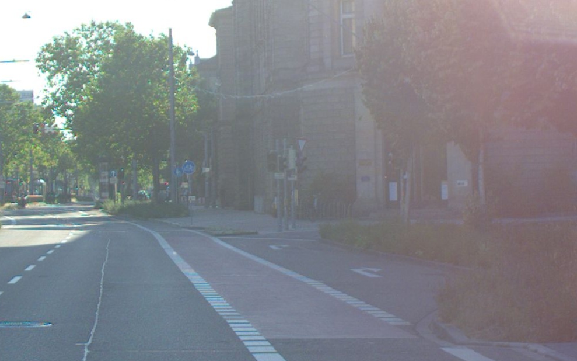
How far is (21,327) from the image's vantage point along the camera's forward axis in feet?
70.4

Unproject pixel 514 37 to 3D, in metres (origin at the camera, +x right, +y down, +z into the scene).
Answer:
(5.29, -3.31, 47.11)

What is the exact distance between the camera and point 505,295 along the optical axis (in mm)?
21907

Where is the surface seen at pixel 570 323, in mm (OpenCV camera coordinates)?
(2717, 1371, 19404)

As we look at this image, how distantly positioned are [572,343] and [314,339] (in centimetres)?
272

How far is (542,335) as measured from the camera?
19745 mm

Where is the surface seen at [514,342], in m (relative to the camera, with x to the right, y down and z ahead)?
(2.17, 1.55, 19.35)

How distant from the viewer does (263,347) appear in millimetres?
19042

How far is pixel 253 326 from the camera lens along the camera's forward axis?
22.2 metres

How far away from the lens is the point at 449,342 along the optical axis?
64.9ft

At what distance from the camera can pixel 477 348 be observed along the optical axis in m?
18.9

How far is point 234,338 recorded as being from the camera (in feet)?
66.3

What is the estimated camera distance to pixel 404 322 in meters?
22.8
